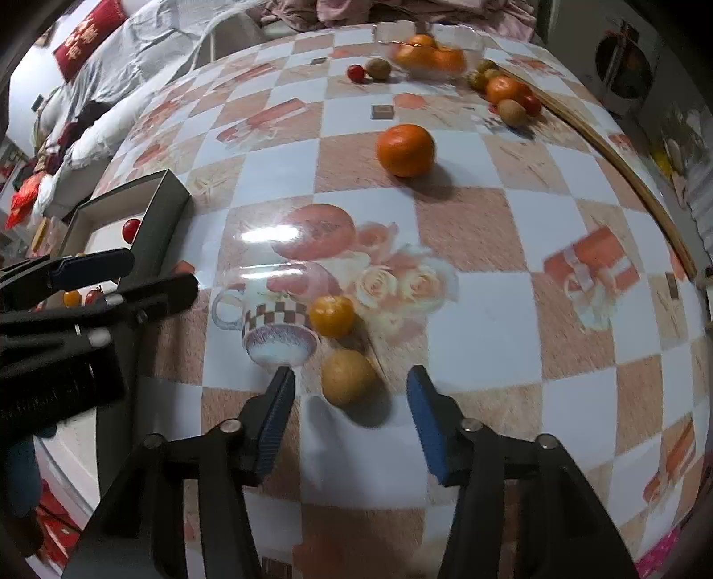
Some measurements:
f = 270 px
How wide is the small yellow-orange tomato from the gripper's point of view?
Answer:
Somewhere near 2.2 centimeters.
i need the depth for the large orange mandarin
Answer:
13.9 centimeters.
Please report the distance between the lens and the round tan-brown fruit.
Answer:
Close to 11.3 centimeters.
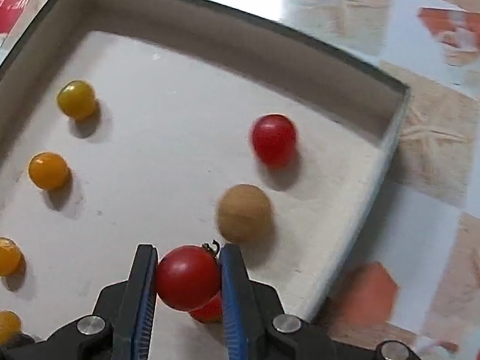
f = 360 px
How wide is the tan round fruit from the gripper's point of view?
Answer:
Somewhere near 2.5 centimeters.
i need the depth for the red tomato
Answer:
10.8 centimeters.
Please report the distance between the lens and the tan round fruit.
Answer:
Close to 14.6 centimeters.
